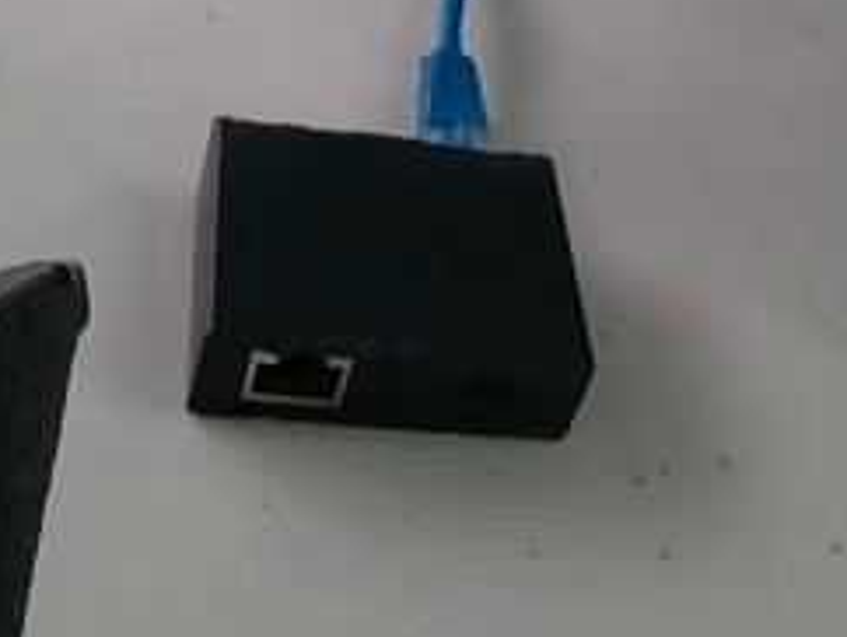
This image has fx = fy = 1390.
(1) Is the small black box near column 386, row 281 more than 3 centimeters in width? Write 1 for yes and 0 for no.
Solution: 1
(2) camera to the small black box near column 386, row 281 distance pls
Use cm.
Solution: ~19.5 centimeters.
